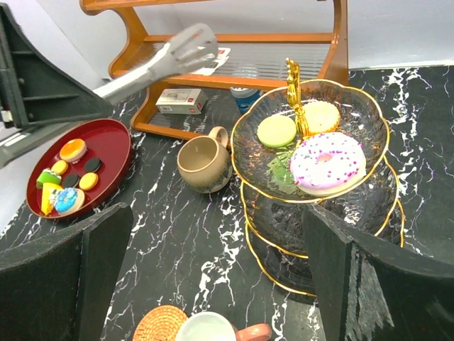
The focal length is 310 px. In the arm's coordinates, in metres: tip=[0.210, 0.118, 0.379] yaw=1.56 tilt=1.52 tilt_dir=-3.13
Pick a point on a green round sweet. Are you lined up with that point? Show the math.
Green round sweet: pixel (277, 131)
Spot straight below the gripper: (310, 334)
Offset right in the image ≈ 0.020 m (as if seen from straight overhead; perspective puts the point's pixel left of the landing spot)
Offset up in the image ≈ 0.172 m
Image right, in the arm's axes = (cos(yaw), sin(yaw)) = (cos(1.56), sin(1.56)) = (0.011, 1.000)
Image up, in the arm's axes = (-sin(yaw), cos(yaw)) = (-1.000, 0.011)
Move = offset right × image right + offset up × image up = 0.020 × (0.011, 1.000) + 0.172 × (-1.000, 0.011) = (-0.172, 0.022) m
Goal = tip + move = (0.210, 0.118) + (-0.172, 0.022) = (0.038, 0.140) m
Length of the move = √((-0.172)² + 0.022²) = 0.173 m
Lined up (within 0.02 m)? 0.173 ≥ 0.02, so no
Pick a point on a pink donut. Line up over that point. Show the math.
Pink donut: pixel (327, 163)
Spot straight below the gripper: (310, 334)
Offset right in the image ≈ 0.063 m
Offset up in the image ≈ 0.096 m
Image right, in the arm's axes = (cos(yaw), sin(yaw)) = (cos(1.56), sin(1.56)) = (0.011, 1.000)
Image up, in the arm's axes = (-sin(yaw), cos(yaw)) = (-1.000, 0.011)
Move = offset right × image right + offset up × image up = 0.063 × (0.011, 1.000) + 0.096 × (-1.000, 0.011) = (-0.095, 0.064) m
Goal = tip + move = (0.210, 0.118) + (-0.095, 0.064) = (0.115, 0.182) m
Length of the move = √((-0.095)² + 0.064²) = 0.115 m
Already lined up (within 0.02 m)? 0.115 ≥ 0.02, so no
